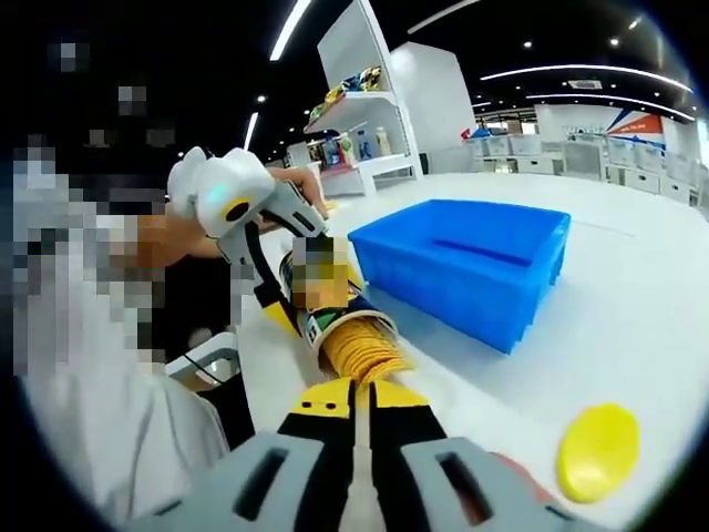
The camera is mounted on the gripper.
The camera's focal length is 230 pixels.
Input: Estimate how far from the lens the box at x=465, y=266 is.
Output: 6.0 in
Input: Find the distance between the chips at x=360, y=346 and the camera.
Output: 5.6 in
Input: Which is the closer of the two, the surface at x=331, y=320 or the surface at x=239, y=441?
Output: The surface at x=331, y=320
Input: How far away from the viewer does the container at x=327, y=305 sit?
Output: 6.7 in
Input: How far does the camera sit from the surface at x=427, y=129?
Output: 92.3 in
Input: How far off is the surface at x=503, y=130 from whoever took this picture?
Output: 74.8 in
